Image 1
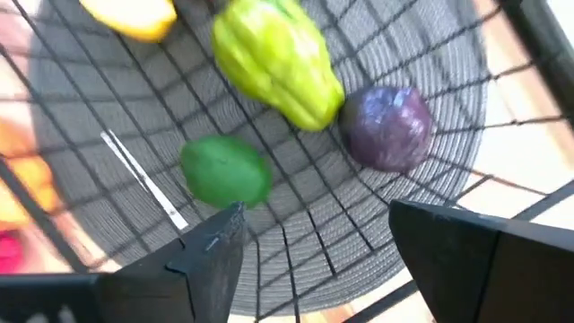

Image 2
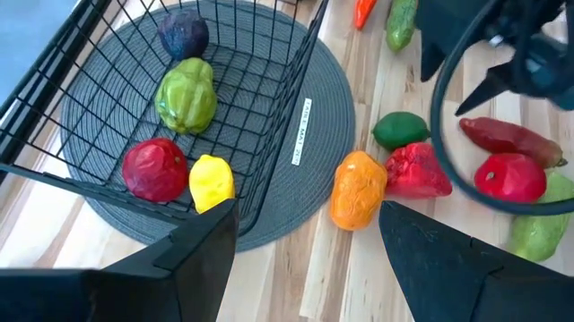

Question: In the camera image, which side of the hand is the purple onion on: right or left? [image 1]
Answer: Right

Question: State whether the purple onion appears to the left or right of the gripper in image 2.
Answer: Left

